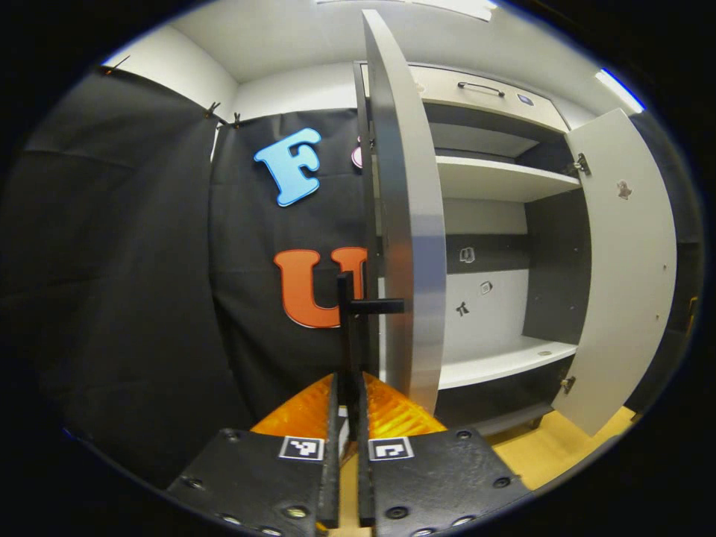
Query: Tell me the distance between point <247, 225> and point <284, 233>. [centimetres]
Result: 13.5
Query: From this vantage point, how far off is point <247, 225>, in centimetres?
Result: 70.1
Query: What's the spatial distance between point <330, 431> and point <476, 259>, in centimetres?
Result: 56.0
